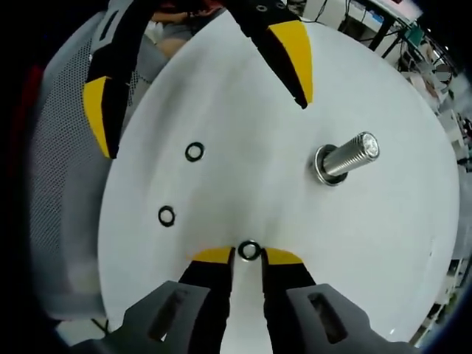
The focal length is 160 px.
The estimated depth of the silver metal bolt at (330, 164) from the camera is 107 mm.
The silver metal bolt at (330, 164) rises 66 mm from the table.
